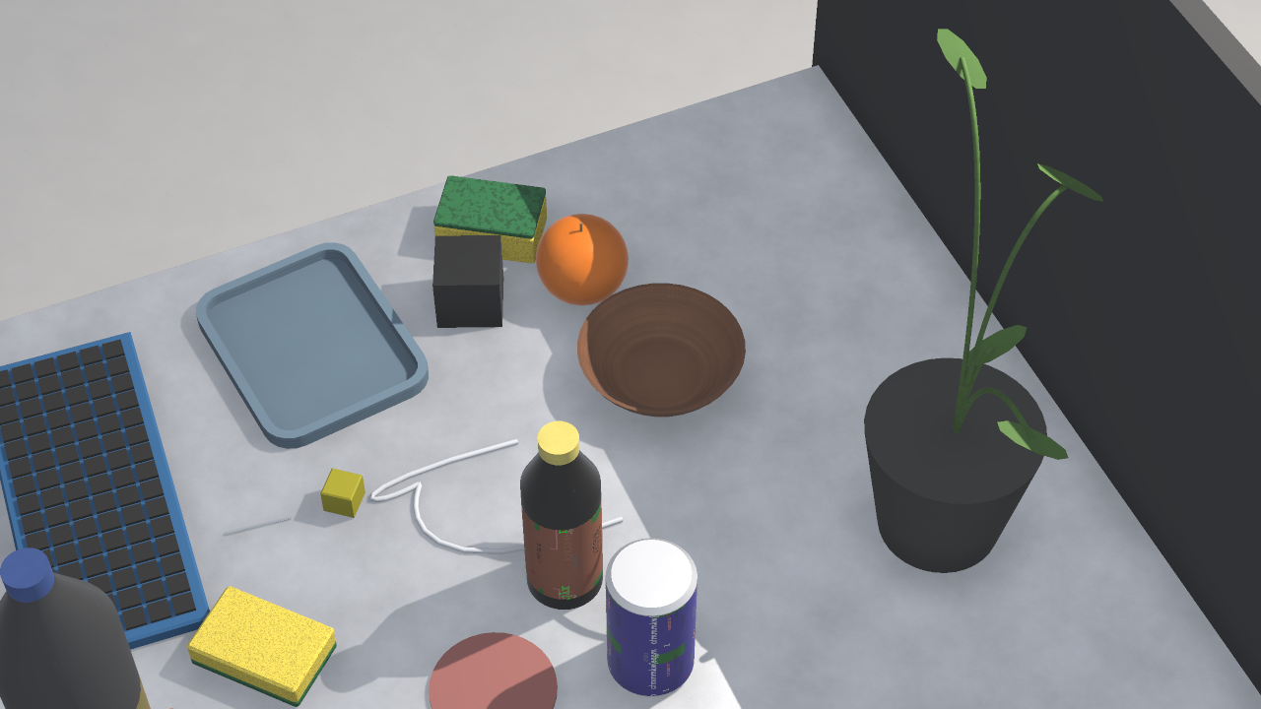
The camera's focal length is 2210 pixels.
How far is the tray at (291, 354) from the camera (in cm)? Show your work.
Physical size ~ 15.0 cm
Endpoints: (236, 389), (385, 298)
Size in pixels = sqrt((385 - 236)**2 + (389 - 298)**2) = 175 px
Depth = focal length * physical size / size in pixels = 2210 * 15.0 / 175 = 189.4 cm
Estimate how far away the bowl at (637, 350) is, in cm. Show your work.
Physical size ~ 13.9 cm
Endpoints: (577, 350), (745, 350)
Size in pixels = 745 - 577 = 168 px
Depth = focal length * physical size / size in pixels = 2210 * 13.9 / 168 = 182.9 cm
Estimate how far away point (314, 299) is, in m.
1.901
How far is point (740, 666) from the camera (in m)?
1.677
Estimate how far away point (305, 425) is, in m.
1.802
